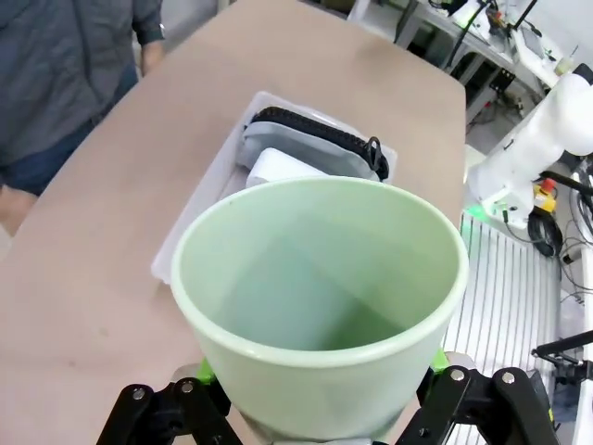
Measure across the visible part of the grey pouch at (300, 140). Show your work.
Actual span ≈ 17.2 cm
Edge pixels: (241, 135), (380, 149)
Span in pixels = √((380 - 241)² + (149 - 135)²) = 140 px
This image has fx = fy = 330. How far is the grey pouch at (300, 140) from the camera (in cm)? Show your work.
Distance = focal length × actual span / span in pixels = 330 × 17.2 / 140 = 40.5 cm
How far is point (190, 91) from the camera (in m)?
0.500
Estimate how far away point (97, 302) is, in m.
0.341
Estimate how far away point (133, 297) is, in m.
0.357
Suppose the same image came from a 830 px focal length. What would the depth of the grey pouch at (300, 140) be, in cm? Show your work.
Distance = focal length × actual span / span in pixels = 830 × 17.2 / 140 = 102.0 cm
